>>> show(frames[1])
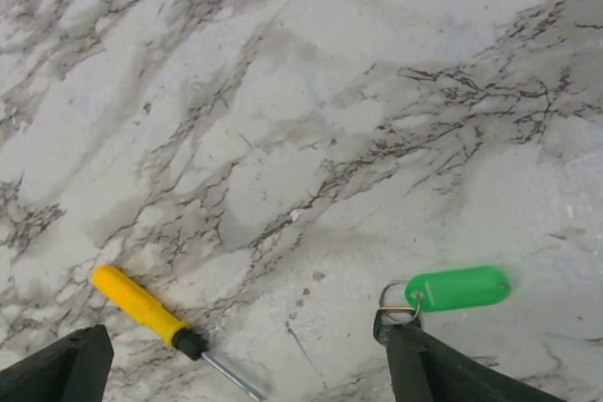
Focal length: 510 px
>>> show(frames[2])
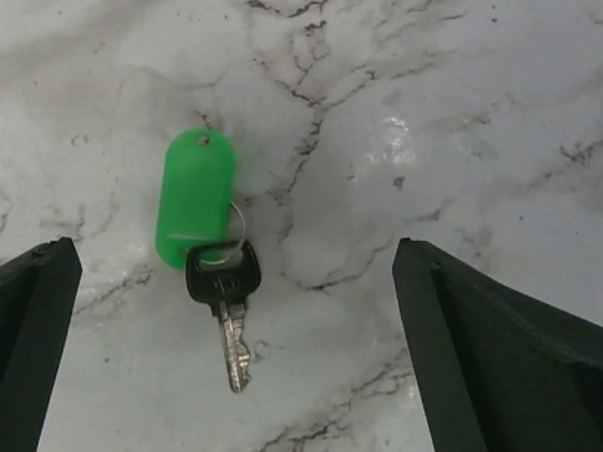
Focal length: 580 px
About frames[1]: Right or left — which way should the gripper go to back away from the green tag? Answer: left
